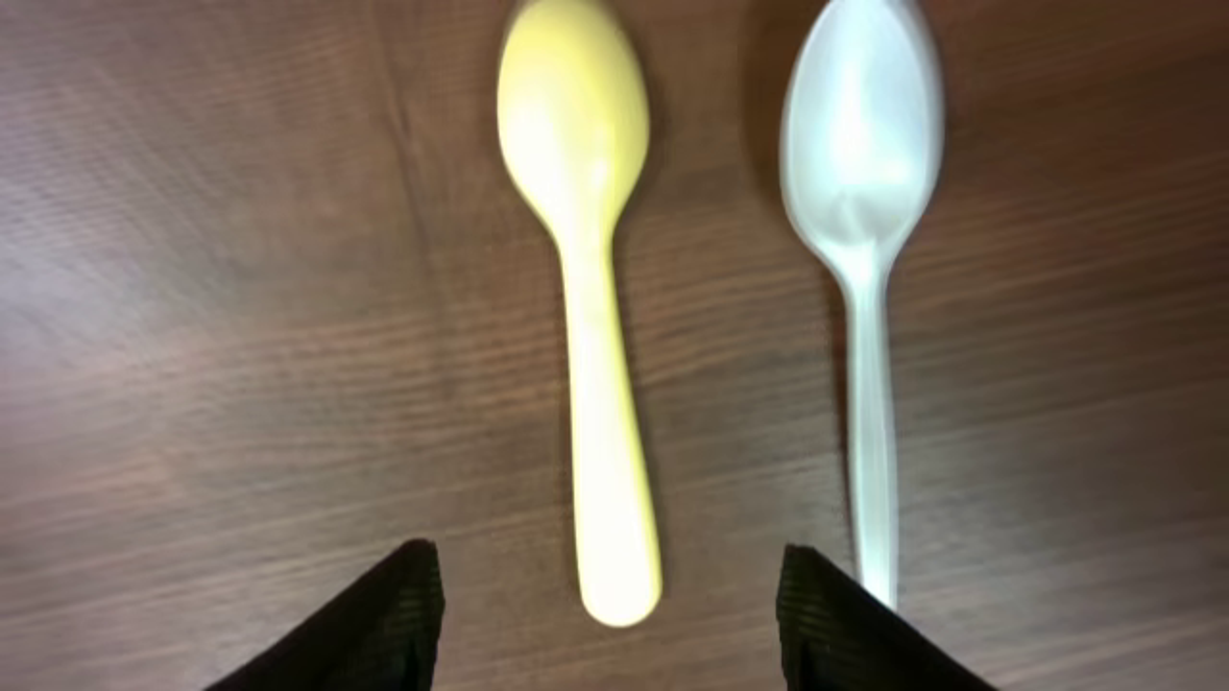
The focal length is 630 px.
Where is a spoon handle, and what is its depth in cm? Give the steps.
Position in the image: (611, 500)
Edge pixels: (584, 248), (625, 624)
Span in pixels = √((625 − 584)² + (624 − 248)²) = 378 px
Actual span ≈ 10.0 cm
Depth = focal length × actual span ÷ span in pixels = 630 × 10.0 ÷ 378 = 16.7 cm
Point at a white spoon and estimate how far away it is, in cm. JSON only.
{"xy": [865, 102], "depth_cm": 13.9}
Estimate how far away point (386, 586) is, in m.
0.07
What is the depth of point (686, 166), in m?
0.15
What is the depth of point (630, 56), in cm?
14.0
